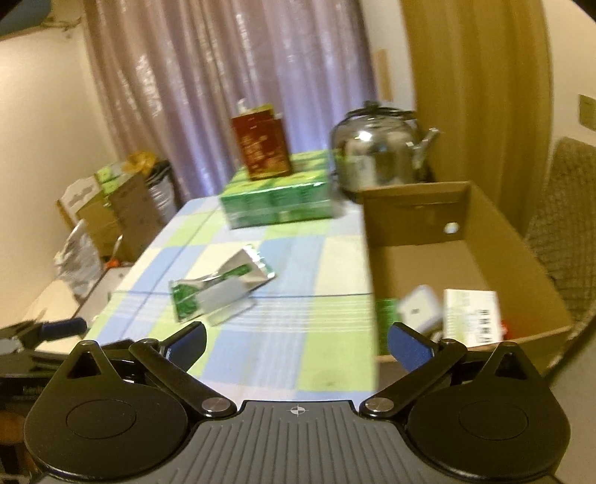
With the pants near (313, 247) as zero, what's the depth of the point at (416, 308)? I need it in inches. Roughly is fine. No pants visible
Find an open cardboard box. Give the pixel, then the depth in inches. (462, 212), 18 inches
does the point at (166, 383) exceed 6 inches in distance from the camera
Answer yes or no. No
Give the pixel coordinates of a white medicine box. (471, 317)
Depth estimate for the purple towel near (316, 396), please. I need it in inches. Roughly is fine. Not in the image
Please tell me the depth of the point at (213, 306) as seen from the camera. I need it in inches. Roughly is fine. 18 inches
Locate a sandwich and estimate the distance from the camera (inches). Not found
